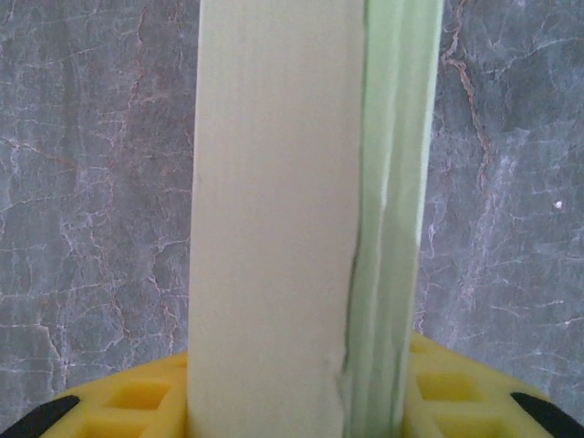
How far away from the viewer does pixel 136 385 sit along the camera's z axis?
7.1cm

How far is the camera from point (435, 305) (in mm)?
160

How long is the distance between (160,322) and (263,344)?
4.79 inches

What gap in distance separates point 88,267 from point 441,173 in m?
0.168

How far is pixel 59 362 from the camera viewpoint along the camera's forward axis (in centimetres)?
17.0

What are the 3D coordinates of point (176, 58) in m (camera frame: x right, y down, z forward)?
(-0.052, -0.075, 0.166)

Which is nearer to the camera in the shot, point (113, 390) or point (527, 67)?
point (113, 390)

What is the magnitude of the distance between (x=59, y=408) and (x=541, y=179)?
18.6cm

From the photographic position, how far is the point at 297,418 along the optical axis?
2.41 inches

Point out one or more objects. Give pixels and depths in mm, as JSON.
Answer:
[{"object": "box", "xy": [274, 228], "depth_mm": 60}]

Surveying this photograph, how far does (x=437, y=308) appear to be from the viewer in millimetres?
160

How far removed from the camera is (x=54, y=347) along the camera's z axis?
6.69 inches

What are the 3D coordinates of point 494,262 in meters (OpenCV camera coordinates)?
(0.092, 0.019, 0.158)

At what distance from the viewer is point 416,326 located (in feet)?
0.526

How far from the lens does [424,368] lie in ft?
0.235

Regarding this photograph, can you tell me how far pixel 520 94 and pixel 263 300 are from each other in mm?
159

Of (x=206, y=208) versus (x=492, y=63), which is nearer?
(x=206, y=208)

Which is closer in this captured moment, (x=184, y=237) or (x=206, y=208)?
(x=206, y=208)
